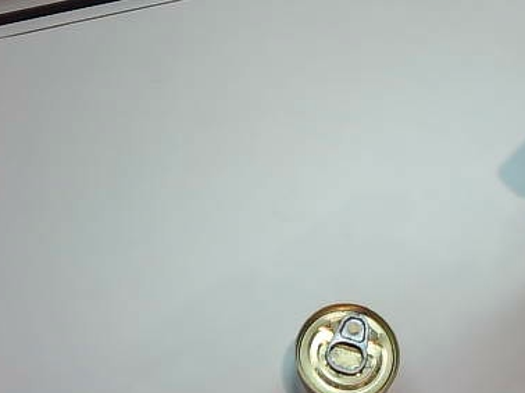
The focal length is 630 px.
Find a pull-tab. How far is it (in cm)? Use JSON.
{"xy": [346, 350], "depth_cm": 32.8}
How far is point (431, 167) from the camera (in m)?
0.46
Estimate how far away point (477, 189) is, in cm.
45.3
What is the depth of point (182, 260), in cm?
39.4
